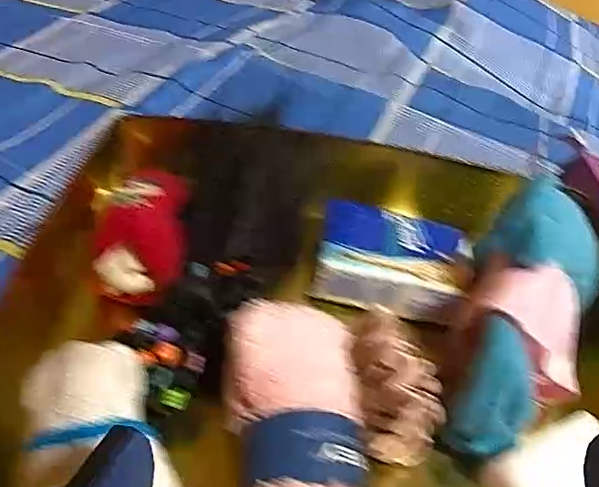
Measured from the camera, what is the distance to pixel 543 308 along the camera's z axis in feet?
0.71

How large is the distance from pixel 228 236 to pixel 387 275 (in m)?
0.07

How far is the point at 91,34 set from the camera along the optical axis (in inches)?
19.18

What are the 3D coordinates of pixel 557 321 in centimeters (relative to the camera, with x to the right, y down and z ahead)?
(10.8, 3.3, 21.7)

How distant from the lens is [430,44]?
1.980 ft

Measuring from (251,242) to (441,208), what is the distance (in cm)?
13.0

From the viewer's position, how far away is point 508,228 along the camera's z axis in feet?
0.84

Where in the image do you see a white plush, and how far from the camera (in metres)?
(90, 392), 0.148 metres

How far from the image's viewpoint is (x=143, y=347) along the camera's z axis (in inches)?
7.69

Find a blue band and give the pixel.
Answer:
(304,450)

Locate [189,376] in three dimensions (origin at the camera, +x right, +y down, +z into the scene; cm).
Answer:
(-4.0, 4.7, 19.5)

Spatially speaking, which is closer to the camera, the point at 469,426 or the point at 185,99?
the point at 469,426

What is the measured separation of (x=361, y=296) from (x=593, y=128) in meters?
0.49

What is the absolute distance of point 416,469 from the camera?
0.20 metres

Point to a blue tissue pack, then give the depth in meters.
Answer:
(387, 255), 0.254 meters

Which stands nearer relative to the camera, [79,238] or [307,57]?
[79,238]

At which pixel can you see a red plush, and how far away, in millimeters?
[140,228], 223 millimeters

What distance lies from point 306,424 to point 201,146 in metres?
0.16

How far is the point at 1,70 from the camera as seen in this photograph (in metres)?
0.41

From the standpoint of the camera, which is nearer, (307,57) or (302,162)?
(302,162)

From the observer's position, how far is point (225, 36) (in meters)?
0.52
